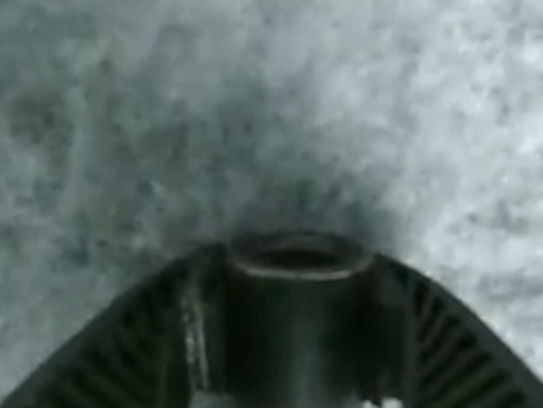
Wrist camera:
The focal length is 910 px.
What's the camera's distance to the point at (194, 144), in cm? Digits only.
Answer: 11.5
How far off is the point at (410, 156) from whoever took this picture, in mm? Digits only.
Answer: 113
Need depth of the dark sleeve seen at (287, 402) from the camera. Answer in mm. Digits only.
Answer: 107
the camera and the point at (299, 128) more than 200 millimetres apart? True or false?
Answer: false
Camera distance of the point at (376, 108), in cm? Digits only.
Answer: 11.3
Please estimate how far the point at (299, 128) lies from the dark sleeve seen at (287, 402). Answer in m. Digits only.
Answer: 0.033
